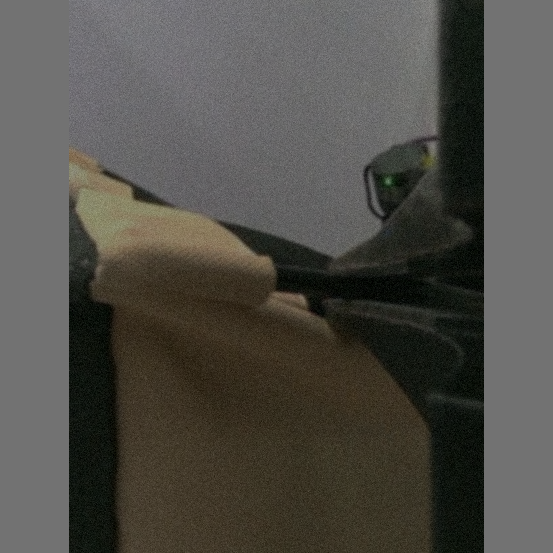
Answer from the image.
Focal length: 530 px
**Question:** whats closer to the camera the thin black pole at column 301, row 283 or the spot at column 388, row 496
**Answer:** the thin black pole at column 301, row 283

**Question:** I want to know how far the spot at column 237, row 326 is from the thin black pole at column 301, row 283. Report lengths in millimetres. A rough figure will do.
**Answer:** 18mm

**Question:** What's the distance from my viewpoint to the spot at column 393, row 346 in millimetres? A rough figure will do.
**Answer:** 94mm

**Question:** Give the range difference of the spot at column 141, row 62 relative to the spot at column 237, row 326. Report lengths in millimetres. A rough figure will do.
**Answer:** 622mm

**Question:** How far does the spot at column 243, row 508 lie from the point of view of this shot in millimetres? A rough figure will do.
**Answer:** 134mm

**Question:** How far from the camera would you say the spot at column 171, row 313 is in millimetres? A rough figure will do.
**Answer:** 109mm

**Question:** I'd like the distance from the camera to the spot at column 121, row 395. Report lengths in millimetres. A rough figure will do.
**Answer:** 118mm

